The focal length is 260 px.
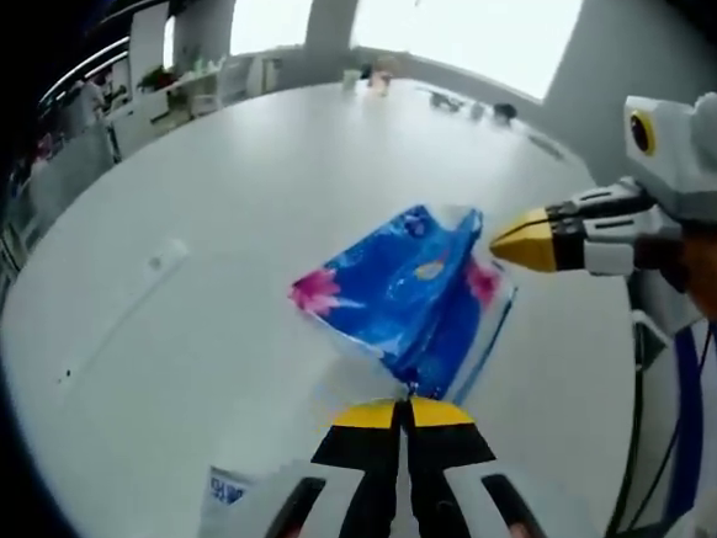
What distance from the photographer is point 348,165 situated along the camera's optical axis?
409mm

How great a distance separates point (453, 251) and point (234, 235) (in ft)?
0.811

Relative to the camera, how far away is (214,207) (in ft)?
1.047

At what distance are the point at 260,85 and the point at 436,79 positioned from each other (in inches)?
65.75

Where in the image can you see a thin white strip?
(160,261)

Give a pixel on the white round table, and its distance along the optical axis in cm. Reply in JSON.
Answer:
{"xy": [247, 193], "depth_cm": 34.2}

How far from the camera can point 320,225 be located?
1.003ft

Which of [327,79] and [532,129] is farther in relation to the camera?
[327,79]

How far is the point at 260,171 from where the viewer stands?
0.383 metres

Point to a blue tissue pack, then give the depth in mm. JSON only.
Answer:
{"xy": [401, 286], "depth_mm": 147}

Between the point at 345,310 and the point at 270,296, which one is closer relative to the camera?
the point at 345,310

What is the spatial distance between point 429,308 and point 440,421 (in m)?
0.063

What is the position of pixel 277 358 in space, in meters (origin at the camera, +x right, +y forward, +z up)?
(-0.068, 0.200, -0.072)

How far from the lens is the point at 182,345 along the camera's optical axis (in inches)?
7.66

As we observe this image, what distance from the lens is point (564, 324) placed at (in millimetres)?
241

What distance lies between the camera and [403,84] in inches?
43.61

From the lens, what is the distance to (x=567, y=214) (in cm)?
13.1

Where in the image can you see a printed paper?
[228,486]

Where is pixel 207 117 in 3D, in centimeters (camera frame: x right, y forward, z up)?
(-47.9, 60.5, 46.6)

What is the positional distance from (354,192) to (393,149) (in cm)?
18.8

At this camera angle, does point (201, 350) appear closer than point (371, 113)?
Yes
